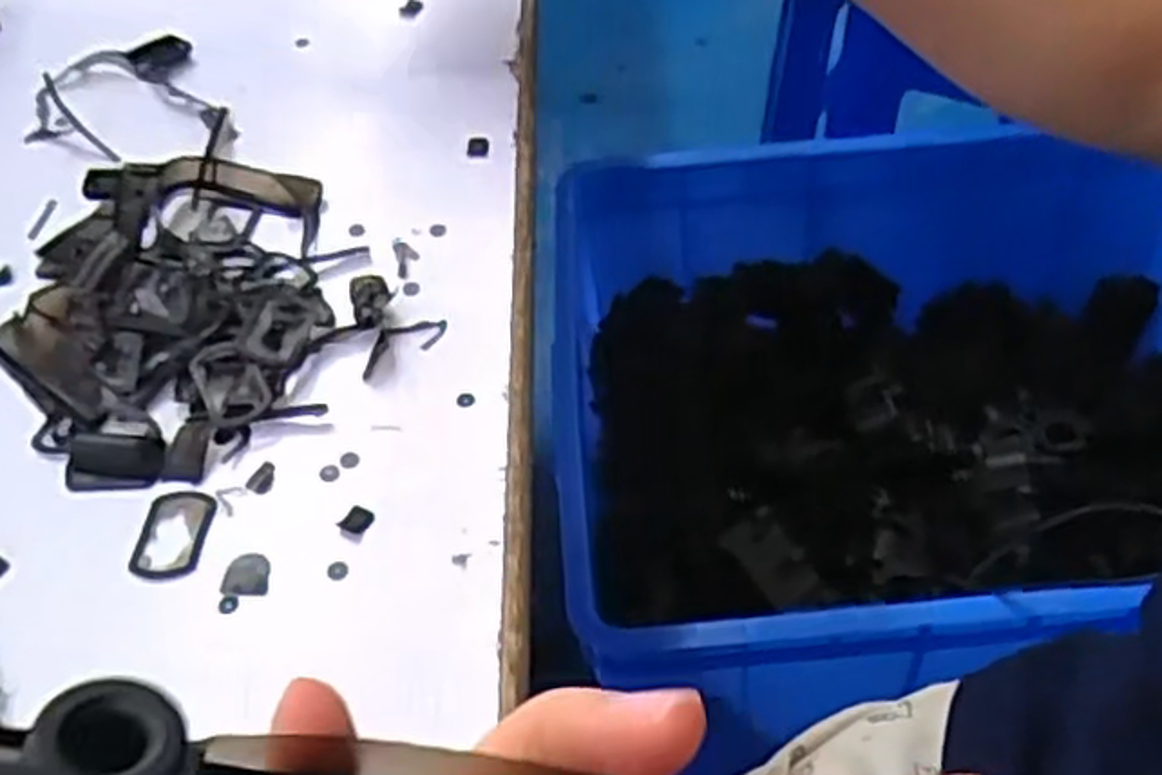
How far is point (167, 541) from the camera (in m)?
0.268
